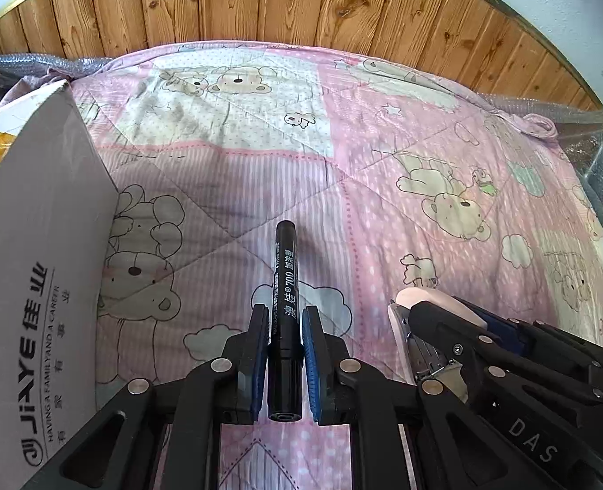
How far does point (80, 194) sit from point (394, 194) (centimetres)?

Approximately 25.4 cm.

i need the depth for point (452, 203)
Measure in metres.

Looks like 0.249 m.

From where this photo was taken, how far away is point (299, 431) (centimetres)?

It's roughly 13.9 cm from the lens.

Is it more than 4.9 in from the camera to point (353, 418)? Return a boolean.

false

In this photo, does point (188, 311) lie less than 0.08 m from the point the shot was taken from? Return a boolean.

false

